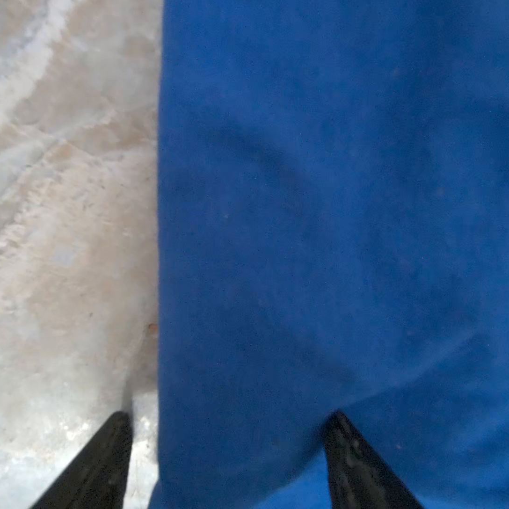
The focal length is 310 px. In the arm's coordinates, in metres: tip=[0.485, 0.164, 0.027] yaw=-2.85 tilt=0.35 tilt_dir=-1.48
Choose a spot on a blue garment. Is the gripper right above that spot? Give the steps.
Blue garment: pixel (420, 147)
Spot straight below the gripper: (214, 424)
Gap right in the picture ~ 0.055 m
Gap up in the picture ~ 0.078 m
Picture right, in the arm's axes = (cos(yaw), sin(yaw)) = (cos(-2.85), sin(-2.85)) = (-0.958, -0.287)
Picture up, in the arm's axes = (-sin(yaw), cos(yaw)) = (0.287, -0.958)
Move = gap right * picture right + gap up * picture up = 0.055 * (-0.958, -0.287) + 0.078 * (0.287, -0.958) = (-0.030, -0.091) m
Goal = tip + move = (0.485, 0.164) + (-0.030, -0.091) = (0.455, 0.073) m
Distance to move = sqrt((-0.030)**2 + (-0.091)**2) = 0.096 m
Lined up (within 0.02 m)? 0.096 >= 0.02, so no
